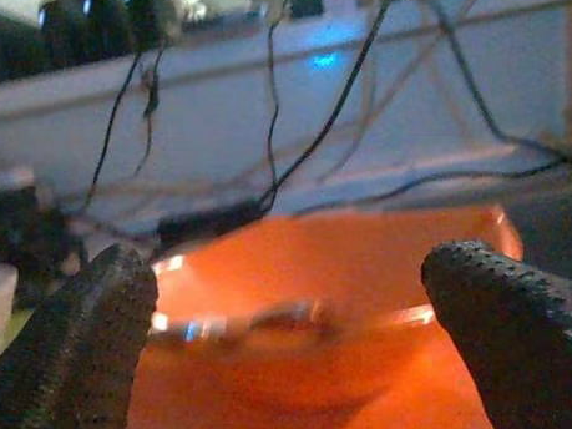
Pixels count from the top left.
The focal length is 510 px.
**Question:** camera to the surface at (x=435, y=288) distance pls
Options: 4.1 inches | 6.4 inches
**Answer:** 4.1 inches

**Question:** Can you see whether the surface at (x=206, y=19) or the surface at (x=105, y=348) is farther from the camera?
Options: the surface at (x=206, y=19) | the surface at (x=105, y=348)
**Answer:** the surface at (x=206, y=19)

**Question:** Could you tell me how far apart the surface at (x=206, y=19) and the surface at (x=542, y=368) really are?
Options: 2.6 inches | 10.8 inches | 21.9 inches | 5.3 inches
**Answer:** 21.9 inches

**Question:** Is distance camera to the surface at (x=267, y=126) smaller than 10 inches?
Options: No | Yes
**Answer:** No

